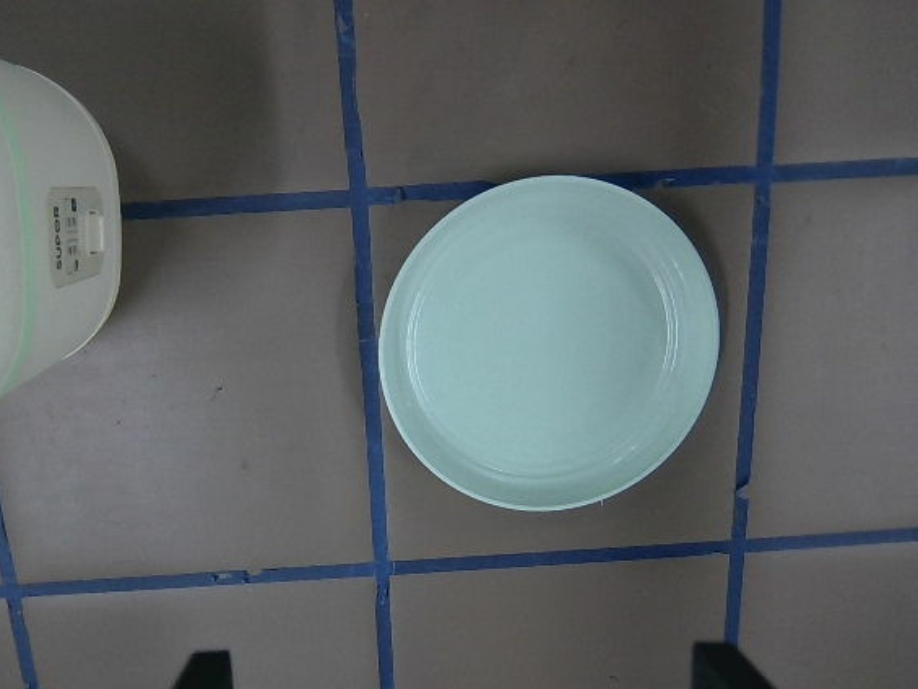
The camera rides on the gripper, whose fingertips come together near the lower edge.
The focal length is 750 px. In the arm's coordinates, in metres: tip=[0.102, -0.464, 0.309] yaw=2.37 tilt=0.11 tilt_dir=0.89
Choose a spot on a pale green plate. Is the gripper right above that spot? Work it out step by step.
Pale green plate: at (551, 325)
Spot straight below the gripper: (417, 387)
Gap right in the picture ≈ 0.083 m
Gap up in the picture ≈ 0.036 m
Picture right, in the arm's axes = (cos(yaw), sin(yaw)) = (cos(2.37), sin(2.37)) = (-0.717, 0.697)
Picture up, in the arm's axes = (-sin(yaw), cos(yaw)) = (-0.697, -0.717)
Move = gap right × picture right + gap up × picture up = 0.083 × (-0.717, 0.697) + 0.036 × (-0.697, -0.717) = (-0.085, 0.032) m
Goal = tip + move = (0.102, -0.464) + (-0.085, 0.032) = (0.017, -0.432) m
Length of the move = √((-0.085)² + 0.032²) = 0.091 m
Lined up (within 0.02 m)? 0.091 ≥ 0.02, so no
